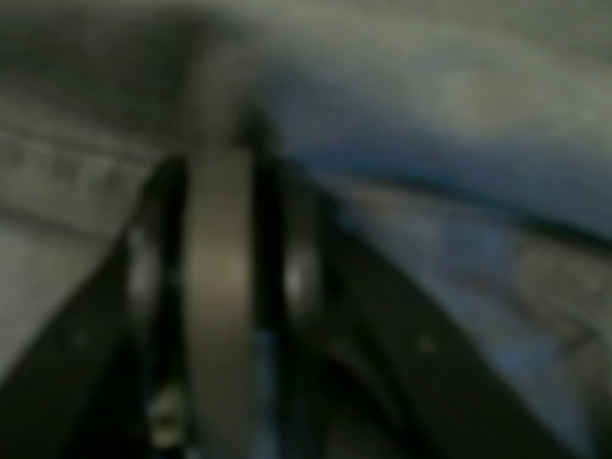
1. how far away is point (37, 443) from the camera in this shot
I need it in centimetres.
Somewhere near 6.6 cm.
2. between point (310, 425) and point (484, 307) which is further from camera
Point (484, 307) is further.
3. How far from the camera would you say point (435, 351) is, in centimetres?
It's about 8.0 cm away.
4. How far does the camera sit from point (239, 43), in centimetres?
Around 11.7 cm.
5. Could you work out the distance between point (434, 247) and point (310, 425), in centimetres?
I get 4.2 cm.
